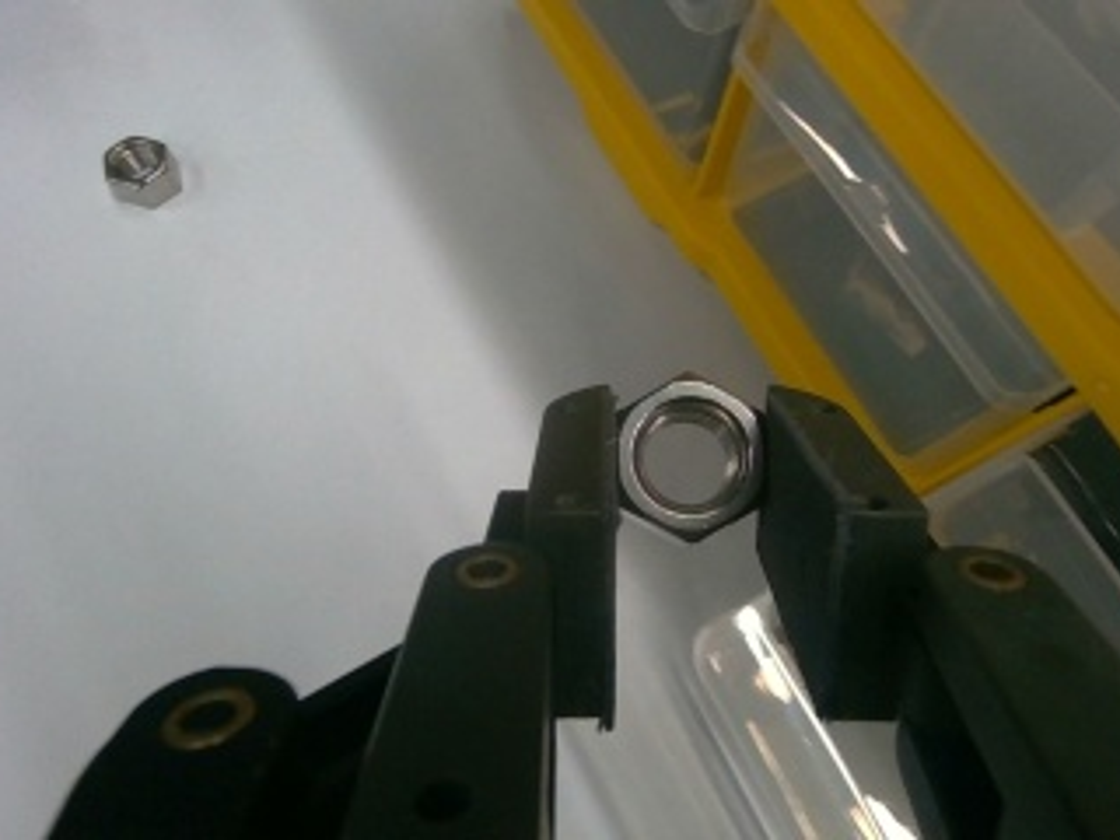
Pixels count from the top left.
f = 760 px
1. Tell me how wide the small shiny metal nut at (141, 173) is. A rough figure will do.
1 in
